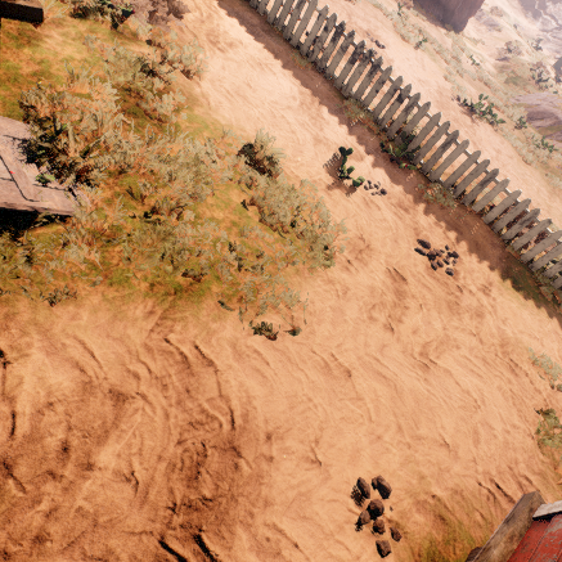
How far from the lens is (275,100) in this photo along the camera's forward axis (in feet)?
21.8

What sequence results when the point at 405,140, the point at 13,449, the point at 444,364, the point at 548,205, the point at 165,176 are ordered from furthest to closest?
the point at 548,205 > the point at 405,140 > the point at 444,364 > the point at 165,176 > the point at 13,449

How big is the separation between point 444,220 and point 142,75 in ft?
16.9

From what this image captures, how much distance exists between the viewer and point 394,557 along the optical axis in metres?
3.10

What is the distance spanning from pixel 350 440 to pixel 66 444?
2.17 m

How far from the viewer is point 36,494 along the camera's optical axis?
2585 mm

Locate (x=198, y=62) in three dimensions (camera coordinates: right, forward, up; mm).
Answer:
(-1191, 6225, 3263)

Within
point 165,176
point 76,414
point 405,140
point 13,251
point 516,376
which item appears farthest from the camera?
point 405,140

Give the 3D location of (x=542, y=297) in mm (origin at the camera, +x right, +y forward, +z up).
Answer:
(4598, 6763, -291)

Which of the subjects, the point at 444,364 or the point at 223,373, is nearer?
the point at 223,373

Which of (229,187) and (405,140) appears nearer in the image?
(229,187)

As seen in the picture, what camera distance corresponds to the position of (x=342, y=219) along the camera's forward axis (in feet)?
17.8

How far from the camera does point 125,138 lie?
4.45m

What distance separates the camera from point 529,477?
409cm

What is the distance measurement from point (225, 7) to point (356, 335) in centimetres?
708

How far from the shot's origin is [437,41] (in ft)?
54.3

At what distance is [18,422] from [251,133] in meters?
4.39

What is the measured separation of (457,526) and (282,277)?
9.13ft

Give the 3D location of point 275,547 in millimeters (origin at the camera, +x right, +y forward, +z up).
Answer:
(-19, 2935, -1850)

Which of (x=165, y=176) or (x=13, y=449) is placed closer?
(x=13, y=449)

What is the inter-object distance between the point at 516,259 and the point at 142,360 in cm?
674

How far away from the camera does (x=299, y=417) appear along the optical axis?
3.62 meters

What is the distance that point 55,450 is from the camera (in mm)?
2739
